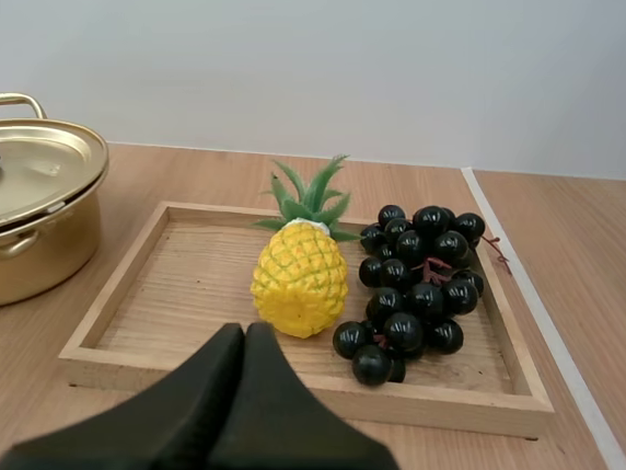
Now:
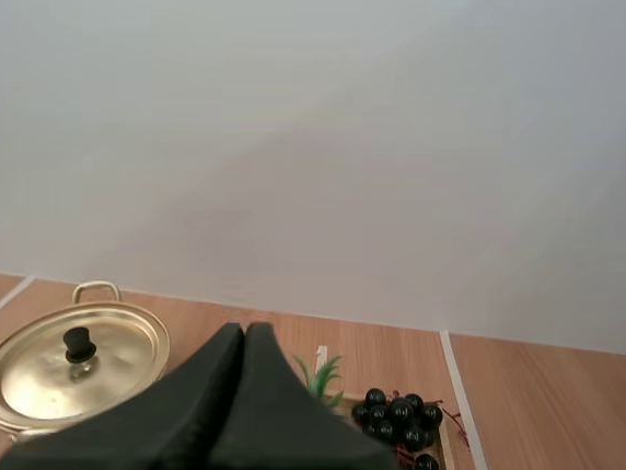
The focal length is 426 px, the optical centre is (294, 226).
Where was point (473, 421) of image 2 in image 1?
[513, 249]
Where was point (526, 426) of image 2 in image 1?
[580, 253]
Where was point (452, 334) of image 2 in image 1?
[477, 170]
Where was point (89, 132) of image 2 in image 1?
out of view
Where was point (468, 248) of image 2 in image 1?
[506, 41]
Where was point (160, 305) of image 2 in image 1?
[111, 151]
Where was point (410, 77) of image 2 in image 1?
out of view
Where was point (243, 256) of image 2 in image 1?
[210, 76]
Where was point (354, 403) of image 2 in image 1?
[362, 227]
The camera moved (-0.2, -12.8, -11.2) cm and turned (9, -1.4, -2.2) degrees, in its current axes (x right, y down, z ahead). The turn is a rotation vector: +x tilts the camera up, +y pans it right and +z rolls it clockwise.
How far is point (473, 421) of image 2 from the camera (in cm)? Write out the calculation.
Match in image 1: (513, 249)
Lens distortion: small
With the camera's turn undone = (513, 249) rotated by (-9, 1.4, 2.2) degrees = (529, 327)
Shift in y = 327 - 421 = -94 px
Pixels from centre = 327 - 226 = 101 px
Depth = (focal length * move down - pixels from centre * move ahead) / shift = (426 * (-12.8) - 101 * (-11.2)) / (-94) = (-5452.8 - (-1131.2)) / (-94) = -4321.6 / (-94) = 46.0 cm
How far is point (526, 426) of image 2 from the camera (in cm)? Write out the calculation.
Match in image 1: (580, 253)
Lens distortion: small
With the camera's turn undone = (580, 253) rotated by (-9, 1.4, 2.2) degrees = (600, 334)
Shift in y = 334 - 426 = -92 px
Pixels from centre = 334 - 226 = 108 px
Depth = (focal length * move down - pixels from centre * move ahead) / shift = (426 * (-12.8) - 108 * (-11.2)) / (-92) = (-5452.8 - (-1209.6)) / (-92) = -4243.2 / (-92) = 46.1 cm
